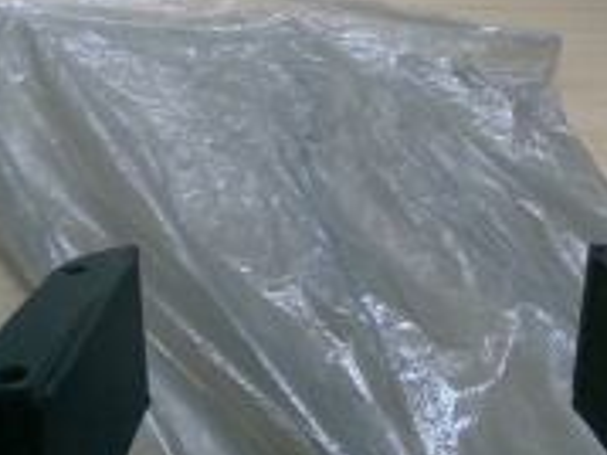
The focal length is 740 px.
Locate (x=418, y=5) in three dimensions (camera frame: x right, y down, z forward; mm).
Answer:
(46, -89, 296)

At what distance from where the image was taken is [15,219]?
0.516 ft

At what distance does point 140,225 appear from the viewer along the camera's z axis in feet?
0.547

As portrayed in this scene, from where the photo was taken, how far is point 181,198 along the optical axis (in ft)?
0.568

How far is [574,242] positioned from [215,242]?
0.105m

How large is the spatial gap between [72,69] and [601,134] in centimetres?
18.2

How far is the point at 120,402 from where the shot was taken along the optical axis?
0.087 meters

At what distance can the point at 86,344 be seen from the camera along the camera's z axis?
0.076 meters

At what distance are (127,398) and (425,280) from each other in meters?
0.103

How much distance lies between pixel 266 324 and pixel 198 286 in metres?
0.018

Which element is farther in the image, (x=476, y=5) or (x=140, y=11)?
(x=476, y=5)

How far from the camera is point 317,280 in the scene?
6.66 inches

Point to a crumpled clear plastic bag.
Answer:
(320, 249)

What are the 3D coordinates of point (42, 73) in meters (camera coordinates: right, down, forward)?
(-0.068, -0.040, 0.192)

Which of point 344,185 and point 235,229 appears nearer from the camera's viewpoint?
point 235,229

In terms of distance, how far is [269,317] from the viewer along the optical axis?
15.4 cm

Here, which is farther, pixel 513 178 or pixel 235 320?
pixel 513 178

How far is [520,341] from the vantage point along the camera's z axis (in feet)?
0.562
